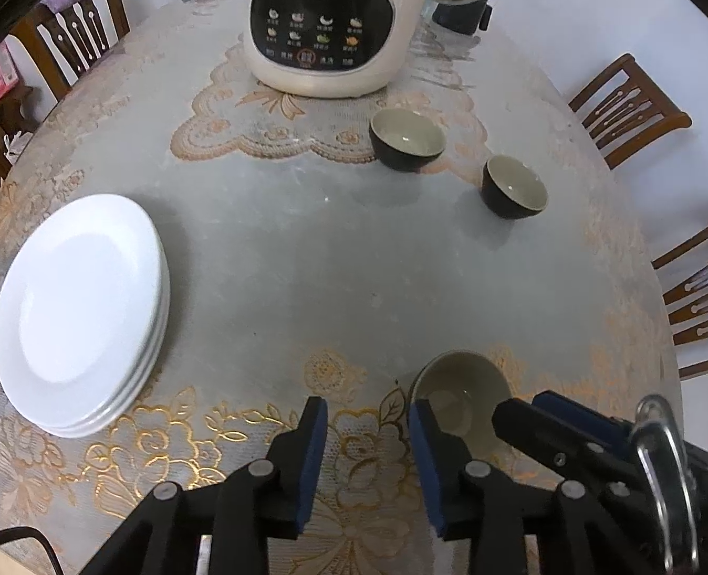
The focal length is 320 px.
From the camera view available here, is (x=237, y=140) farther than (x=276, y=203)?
Yes

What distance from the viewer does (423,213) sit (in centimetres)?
23.1

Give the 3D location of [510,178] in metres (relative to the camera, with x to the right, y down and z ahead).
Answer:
(0.134, -0.098, 0.245)

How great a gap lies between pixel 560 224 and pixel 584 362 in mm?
137

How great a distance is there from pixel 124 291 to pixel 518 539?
20.0cm

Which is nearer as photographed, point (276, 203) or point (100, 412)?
point (100, 412)

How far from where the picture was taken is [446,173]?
0.255m

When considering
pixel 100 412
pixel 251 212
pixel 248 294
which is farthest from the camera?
pixel 251 212

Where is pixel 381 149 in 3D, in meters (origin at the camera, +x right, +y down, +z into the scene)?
(0.019, -0.102, 0.220)

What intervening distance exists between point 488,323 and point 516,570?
0.180 metres

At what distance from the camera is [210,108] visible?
0.807ft

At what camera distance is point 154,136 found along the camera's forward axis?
224 millimetres

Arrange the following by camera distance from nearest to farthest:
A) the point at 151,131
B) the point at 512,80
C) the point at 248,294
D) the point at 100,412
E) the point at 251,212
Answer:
the point at 100,412 < the point at 248,294 < the point at 251,212 < the point at 151,131 < the point at 512,80

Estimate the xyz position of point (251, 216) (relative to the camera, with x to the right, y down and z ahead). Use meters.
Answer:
(-0.068, -0.048, 0.204)

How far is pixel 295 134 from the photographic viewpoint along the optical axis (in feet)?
0.802

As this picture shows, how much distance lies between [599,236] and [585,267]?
67 mm

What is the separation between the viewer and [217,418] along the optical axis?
0.151 meters

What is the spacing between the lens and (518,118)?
1.115ft

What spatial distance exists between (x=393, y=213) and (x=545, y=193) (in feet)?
0.441

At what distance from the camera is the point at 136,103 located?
0.794ft

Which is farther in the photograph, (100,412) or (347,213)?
(347,213)

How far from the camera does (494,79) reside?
0.382m

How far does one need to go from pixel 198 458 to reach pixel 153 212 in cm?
16.6
